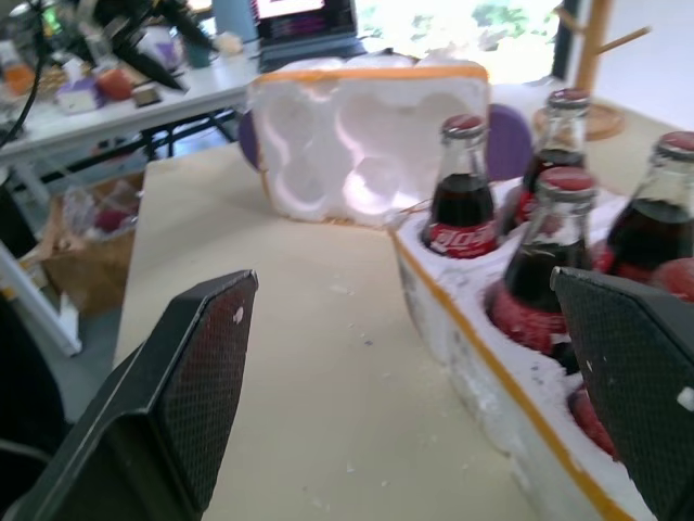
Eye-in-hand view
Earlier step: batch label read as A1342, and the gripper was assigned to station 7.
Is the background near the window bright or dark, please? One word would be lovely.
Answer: Bright
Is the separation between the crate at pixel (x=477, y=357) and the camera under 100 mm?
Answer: no
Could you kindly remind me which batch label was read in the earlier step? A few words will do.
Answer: Batch label A1342
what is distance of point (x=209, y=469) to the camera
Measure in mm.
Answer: 70 mm
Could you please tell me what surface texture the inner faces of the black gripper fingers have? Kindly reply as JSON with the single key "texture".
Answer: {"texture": "fine grid-like pattern"}
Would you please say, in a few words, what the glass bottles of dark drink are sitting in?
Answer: In a white foam container
